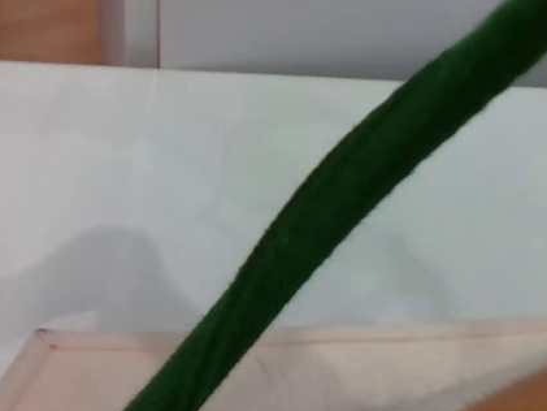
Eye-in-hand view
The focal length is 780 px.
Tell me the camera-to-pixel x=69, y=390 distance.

15.5 inches

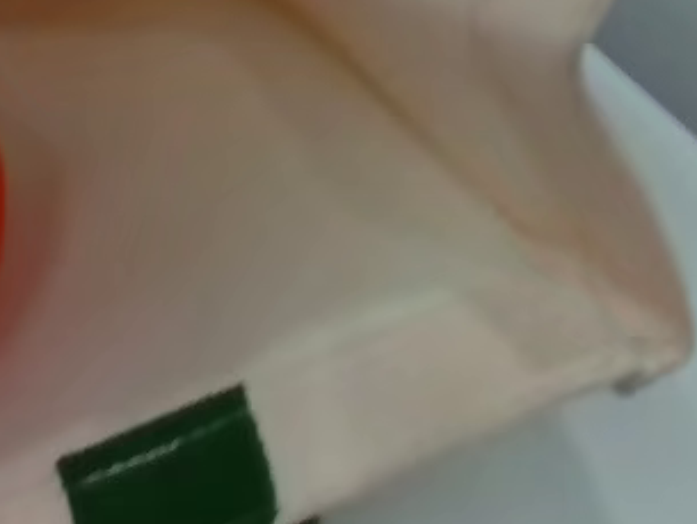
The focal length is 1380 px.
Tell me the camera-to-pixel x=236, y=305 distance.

11.8 inches

